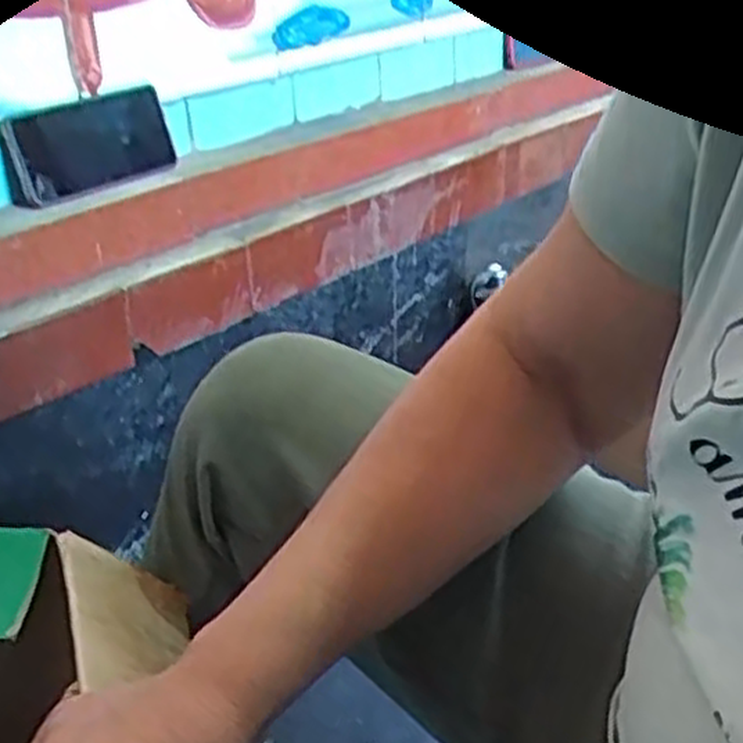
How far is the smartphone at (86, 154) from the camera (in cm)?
83.4
